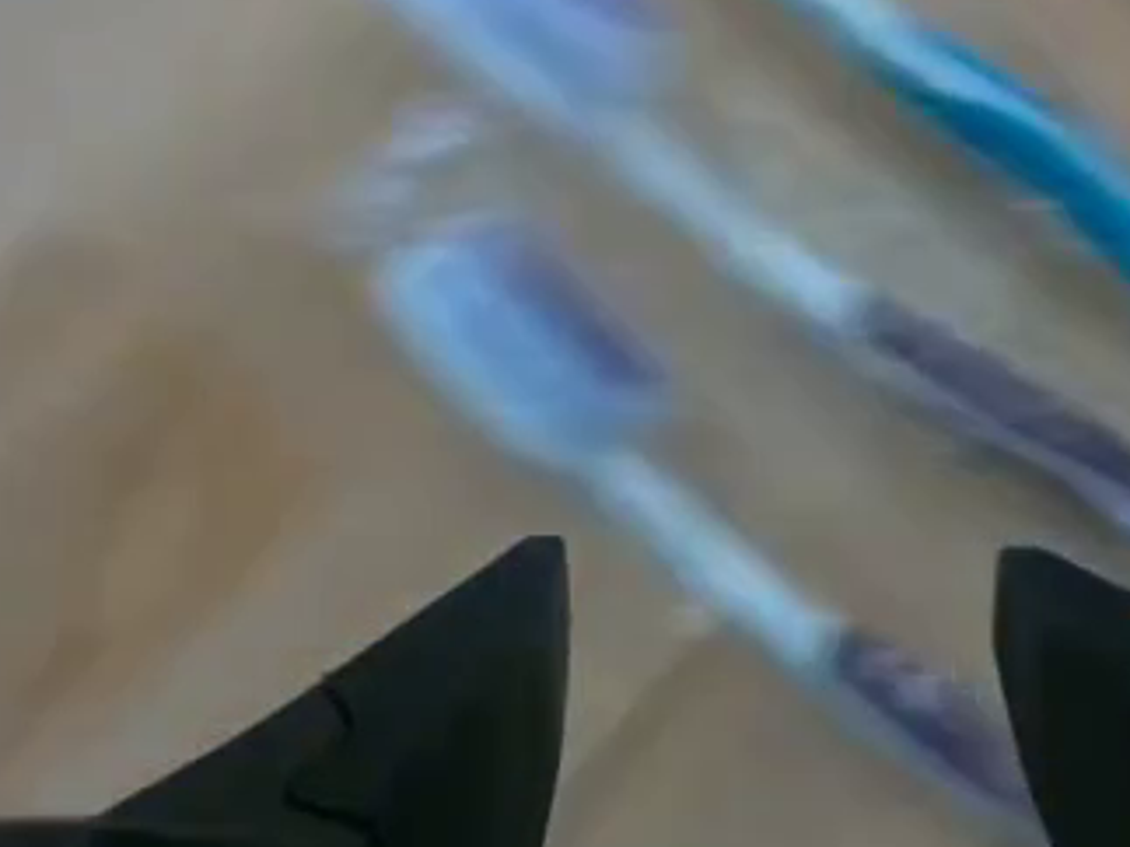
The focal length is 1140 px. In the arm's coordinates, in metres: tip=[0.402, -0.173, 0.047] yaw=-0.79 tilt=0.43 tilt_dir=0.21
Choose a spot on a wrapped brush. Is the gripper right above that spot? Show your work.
Wrapped brush: at (641, 509)
Spot straight below the gripper: (620, 507)
Error right in the image ≈ 0.004 m
Error up in the image ≈ -0.001 m
Image right, in the arm's axes = (cos(yaw), sin(yaw)) = (cos(-0.79), sin(-0.79)) = (0.704, -0.710)
Image up, in the arm's axes = (-sin(yaw), cos(yaw)) = (0.710, 0.704)
Move = error right * image right + error up * image up = 0.004 * (0.704, -0.710) + (-0.001) * (0.710, 0.704) = (0.002, -0.004) m
Target = tip + move = (0.402, -0.173) + (0.002, -0.004) = (0.404, -0.177) m
Distance to move = sqrt(0.002^2 + (-0.004)^2) = 0.004 m
Lined up (within 0.02 m)? 0.004 < 0.02, so yes
